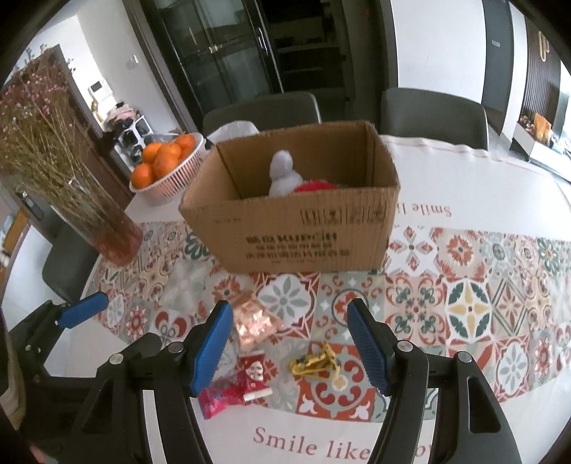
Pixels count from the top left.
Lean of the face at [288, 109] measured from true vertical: 25 deg
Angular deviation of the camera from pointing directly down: 40 deg
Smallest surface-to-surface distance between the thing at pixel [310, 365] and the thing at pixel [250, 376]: 1.3 in
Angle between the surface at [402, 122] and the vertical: 29 deg
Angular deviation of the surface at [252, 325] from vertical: 53 deg
